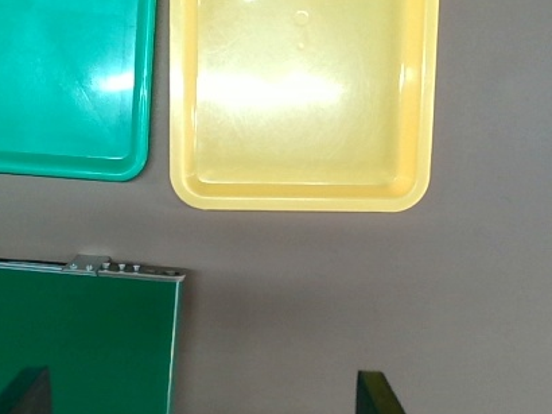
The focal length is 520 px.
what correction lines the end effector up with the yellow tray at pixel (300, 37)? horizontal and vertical 2.9 inches right and 7.0 inches up
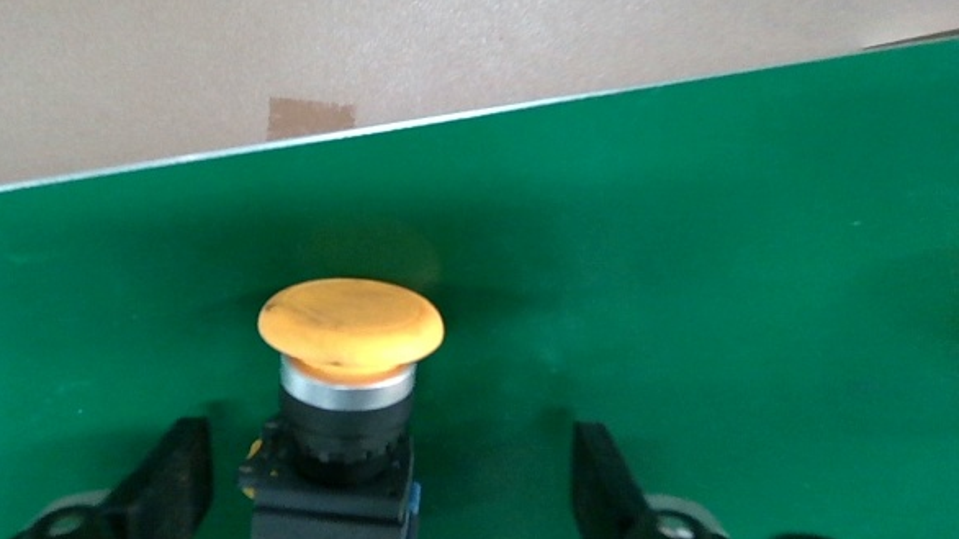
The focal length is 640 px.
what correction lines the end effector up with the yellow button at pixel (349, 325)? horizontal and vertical 0.3 inches left and 1.5 inches up
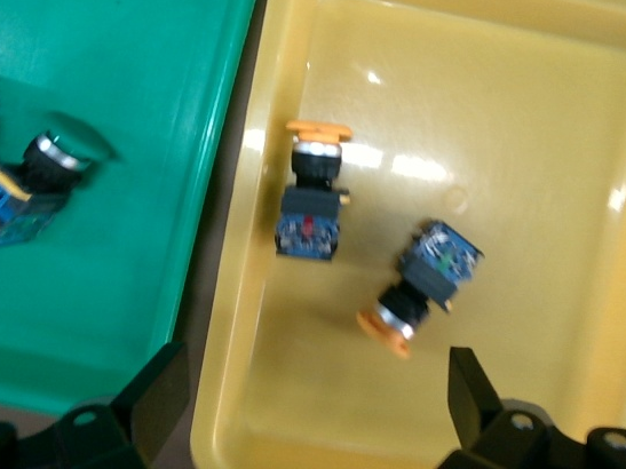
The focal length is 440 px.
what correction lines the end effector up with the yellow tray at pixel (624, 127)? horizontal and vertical 7.4 inches right and 3.5 inches up
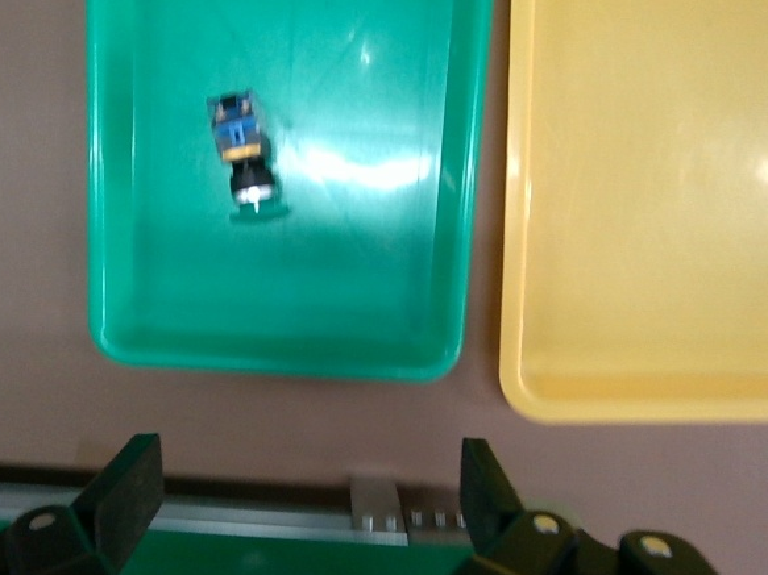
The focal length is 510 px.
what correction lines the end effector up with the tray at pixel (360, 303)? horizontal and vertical 0.8 inches right and 0.4 inches up
